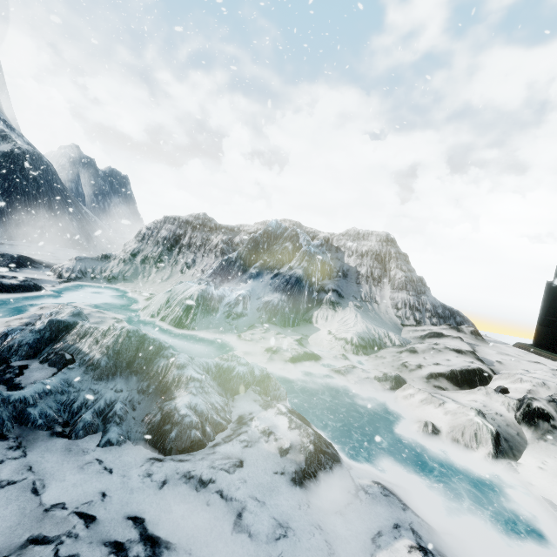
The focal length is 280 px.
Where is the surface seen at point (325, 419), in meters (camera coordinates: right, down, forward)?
(0.97, 2.94, 5.78)

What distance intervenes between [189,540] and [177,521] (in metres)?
0.25

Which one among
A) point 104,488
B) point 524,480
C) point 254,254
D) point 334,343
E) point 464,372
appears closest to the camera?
point 104,488

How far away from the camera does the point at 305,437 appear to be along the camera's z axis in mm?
4078

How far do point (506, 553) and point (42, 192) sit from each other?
138ft

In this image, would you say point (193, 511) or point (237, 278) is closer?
point (193, 511)

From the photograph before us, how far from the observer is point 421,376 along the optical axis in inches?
298

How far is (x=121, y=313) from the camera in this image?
34.7ft

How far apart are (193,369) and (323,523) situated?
2894mm

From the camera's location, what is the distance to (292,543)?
9.08 feet

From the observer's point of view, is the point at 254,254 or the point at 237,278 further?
the point at 254,254

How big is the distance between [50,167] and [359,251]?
38853 mm

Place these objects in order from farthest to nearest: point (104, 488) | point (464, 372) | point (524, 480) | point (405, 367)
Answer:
point (405, 367) > point (464, 372) > point (524, 480) > point (104, 488)

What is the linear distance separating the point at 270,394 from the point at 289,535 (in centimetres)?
279

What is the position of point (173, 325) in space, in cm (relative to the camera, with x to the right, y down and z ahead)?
(-353, 157, 938)

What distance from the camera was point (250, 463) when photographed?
3.65 metres

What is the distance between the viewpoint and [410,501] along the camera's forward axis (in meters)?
3.73

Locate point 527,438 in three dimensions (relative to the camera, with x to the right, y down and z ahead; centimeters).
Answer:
(470, 301, 525)

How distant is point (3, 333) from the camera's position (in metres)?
4.86

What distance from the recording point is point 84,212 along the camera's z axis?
37.5 meters

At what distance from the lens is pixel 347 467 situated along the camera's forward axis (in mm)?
4059

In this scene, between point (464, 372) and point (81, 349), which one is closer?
point (81, 349)

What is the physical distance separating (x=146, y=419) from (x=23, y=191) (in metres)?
37.2
